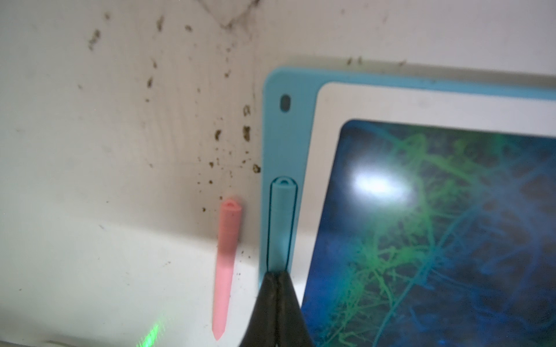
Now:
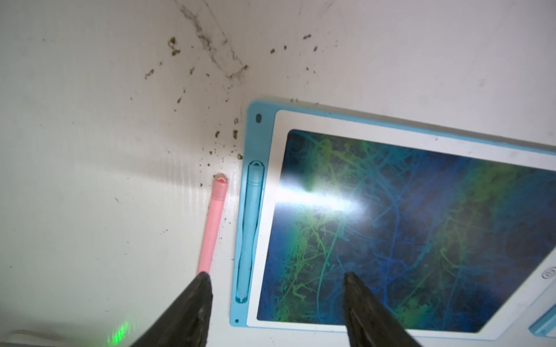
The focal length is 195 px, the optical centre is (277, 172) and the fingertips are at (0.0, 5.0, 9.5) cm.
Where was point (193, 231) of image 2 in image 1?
[201, 265]
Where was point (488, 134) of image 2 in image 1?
out of view
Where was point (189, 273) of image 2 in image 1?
[204, 308]
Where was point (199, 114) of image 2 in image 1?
[184, 104]
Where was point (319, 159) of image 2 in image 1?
[398, 170]
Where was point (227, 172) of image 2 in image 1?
[239, 193]
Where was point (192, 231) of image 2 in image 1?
[200, 265]
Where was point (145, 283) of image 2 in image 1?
[156, 312]
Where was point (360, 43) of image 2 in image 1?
out of view
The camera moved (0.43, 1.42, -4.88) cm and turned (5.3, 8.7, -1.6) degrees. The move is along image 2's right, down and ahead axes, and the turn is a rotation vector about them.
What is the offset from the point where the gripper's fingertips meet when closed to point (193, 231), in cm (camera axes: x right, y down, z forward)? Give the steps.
In image 1: (201, 265)
Lens distortion: small
With the camera's turn undone = (201, 265) rotated by (-5.3, -8.7, 1.6) degrees = (156, 294)
Shift in y = 294 - 231 = 63 px
Pixels from centre = 294 - 172 = 122 px
Depth = (focal length * move down - pixels from centre * move ahead) / shift = (195 * 1.42 - 122 * (-4.88)) / 63 = (276.9 - (-595.36)) / 63 = 872.26 / 63 = 13.8 cm
Right of the camera ≈ -6.0 cm
Down from the camera ≈ 3.9 cm
Offset = (right, down, depth) - fingertips = (-6.0, 3.9, 13.8) - (0.0, 5.0, 9.5) = (-6.0, -1.1, 4.3) cm
Between the fingers? no
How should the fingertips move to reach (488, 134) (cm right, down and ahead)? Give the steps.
In image 1: out of view, so can't triangulate
Depth ≈ 12.2 cm
Right of the camera = (x - centre x) * depth / focal length = (488 - 277) * 12.2 / 195 = 13.2 cm
Down from the camera = (y - centre y) * depth / focal length = (134 - 172) * 12.2 / 195 = -2.4 cm
Offset = (right, down, depth) - fingertips = (13.2, -2.4, 12.2) - (0.0, 5.0, 9.5) = (13.2, -7.4, 2.7) cm
Between the fingers? no
